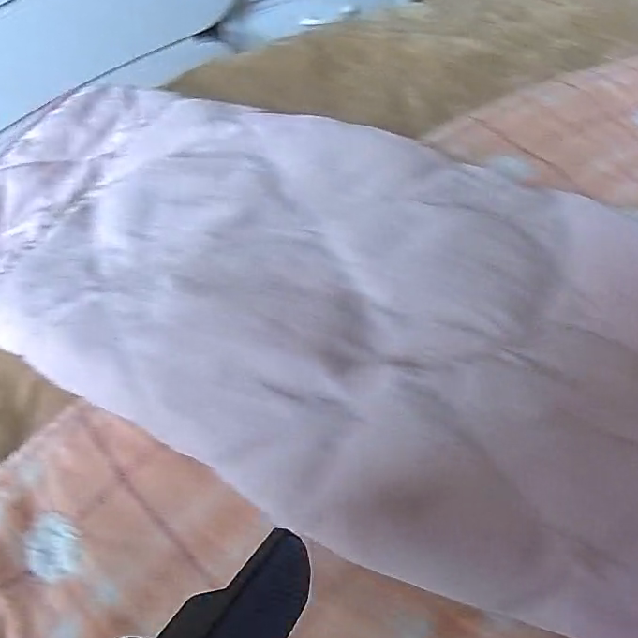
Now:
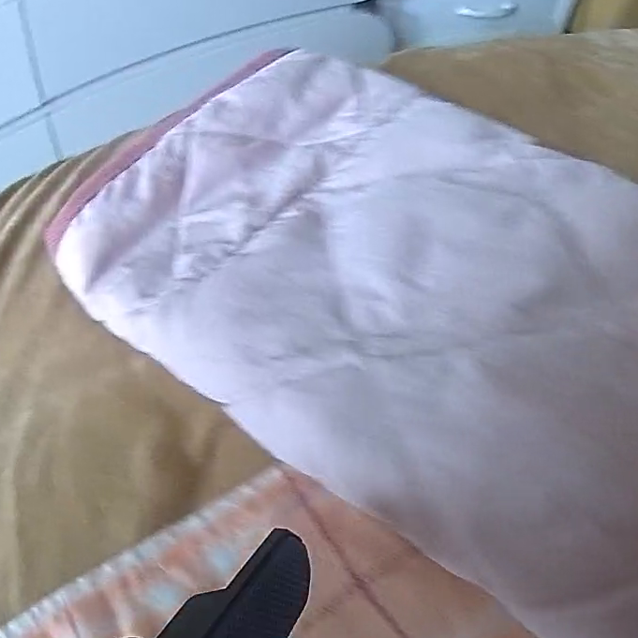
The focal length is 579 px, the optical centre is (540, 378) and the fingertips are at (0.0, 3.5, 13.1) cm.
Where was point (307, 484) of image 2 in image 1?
[90, 410]
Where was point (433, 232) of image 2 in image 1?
[159, 196]
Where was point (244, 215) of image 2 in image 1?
[39, 219]
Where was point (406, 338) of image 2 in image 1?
[132, 274]
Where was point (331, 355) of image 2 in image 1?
[81, 297]
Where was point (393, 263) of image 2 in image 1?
[130, 225]
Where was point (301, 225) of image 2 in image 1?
[76, 216]
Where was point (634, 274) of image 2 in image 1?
[322, 192]
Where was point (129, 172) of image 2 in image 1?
out of view
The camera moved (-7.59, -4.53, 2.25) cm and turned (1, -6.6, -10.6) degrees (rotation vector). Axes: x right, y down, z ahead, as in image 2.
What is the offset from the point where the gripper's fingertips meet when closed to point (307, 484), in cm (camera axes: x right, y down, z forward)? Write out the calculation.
Match in image 1: (90, 410)
Lens distortion: too large to triangulate
Depth ≈ 15.7 cm
Right of the camera ≈ -6.8 cm
Down from the camera ≈ 3.1 cm
Offset = (right, down, depth) − fingertips = (-6.8, 3.1, 15.7) − (0.0, 3.5, 13.1) = (-6.8, -0.4, 2.6) cm
Would closing now pinch that exact spot? no
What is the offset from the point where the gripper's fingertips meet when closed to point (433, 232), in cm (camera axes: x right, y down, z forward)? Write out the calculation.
Match in image 1: (159, 196)
Lens distortion: too large to triangulate
Depth ≈ 17.6 cm
Right of the camera ≈ -3.4 cm
Down from the camera ≈ -4.6 cm
Offset = (right, down, depth) − fingertips = (-3.4, -4.6, 17.6) − (0.0, 3.5, 13.1) = (-3.4, -8.1, 4.5) cm
Would closing now pinch that exact spot? no
